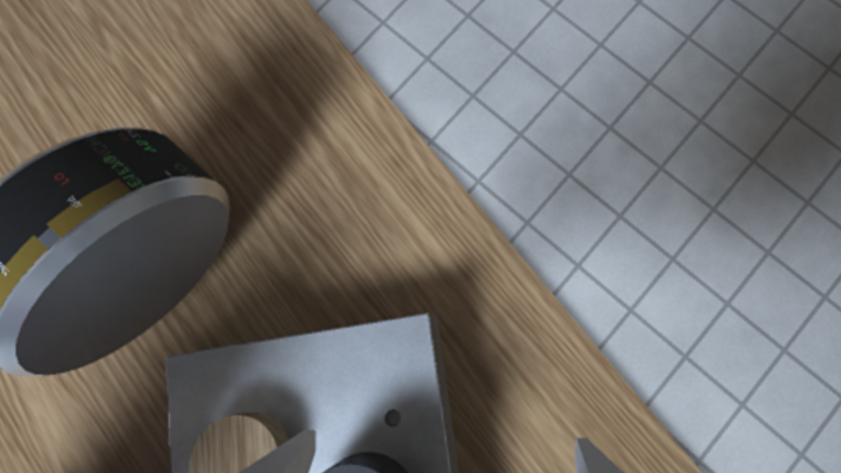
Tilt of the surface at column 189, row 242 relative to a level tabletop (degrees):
90
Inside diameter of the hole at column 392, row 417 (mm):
6
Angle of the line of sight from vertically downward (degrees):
12
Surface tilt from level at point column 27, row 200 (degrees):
13
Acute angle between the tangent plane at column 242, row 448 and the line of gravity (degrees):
90
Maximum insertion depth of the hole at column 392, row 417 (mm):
5
